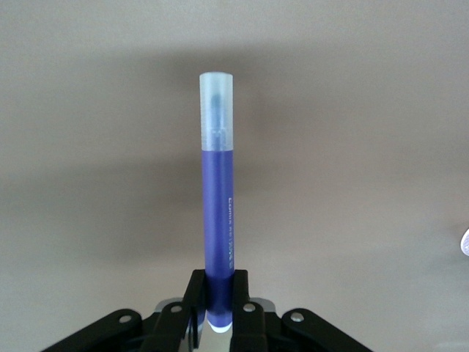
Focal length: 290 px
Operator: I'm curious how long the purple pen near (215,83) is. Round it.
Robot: At its longest, the purple pen near (215,83) measures roughly 13 centimetres.
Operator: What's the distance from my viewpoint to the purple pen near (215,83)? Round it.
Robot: The purple pen near (215,83) appears at a camera distance of 13 centimetres.
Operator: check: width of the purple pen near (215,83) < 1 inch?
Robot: yes
